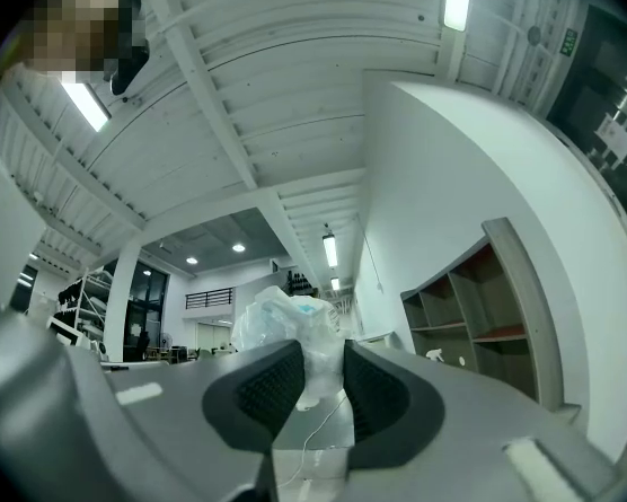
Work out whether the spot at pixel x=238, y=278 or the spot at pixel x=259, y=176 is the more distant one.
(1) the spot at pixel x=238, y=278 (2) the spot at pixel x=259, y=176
(1)
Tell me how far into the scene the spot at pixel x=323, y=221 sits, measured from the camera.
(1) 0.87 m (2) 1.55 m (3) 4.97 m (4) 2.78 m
(4)
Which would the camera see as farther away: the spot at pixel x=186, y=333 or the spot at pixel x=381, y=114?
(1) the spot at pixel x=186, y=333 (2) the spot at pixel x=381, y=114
(1)
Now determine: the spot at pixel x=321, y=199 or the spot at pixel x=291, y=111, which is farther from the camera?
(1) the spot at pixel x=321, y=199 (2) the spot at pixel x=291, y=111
(1)
